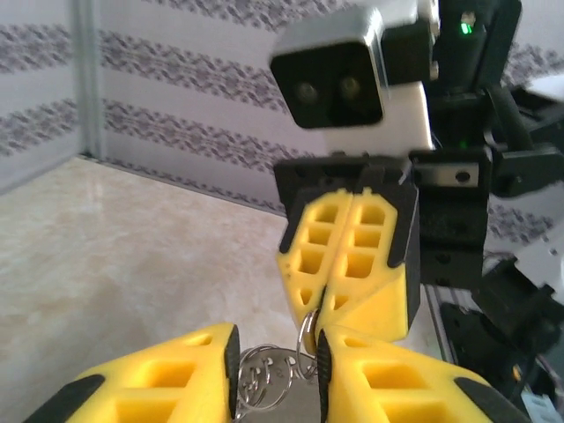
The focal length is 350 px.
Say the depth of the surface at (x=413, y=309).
5.4 in.
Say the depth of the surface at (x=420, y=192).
6.5 in.
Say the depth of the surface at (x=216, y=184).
30.6 in.
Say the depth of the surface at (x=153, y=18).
24.9 in.
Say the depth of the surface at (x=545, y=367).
18.1 in.
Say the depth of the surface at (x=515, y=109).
8.4 in.
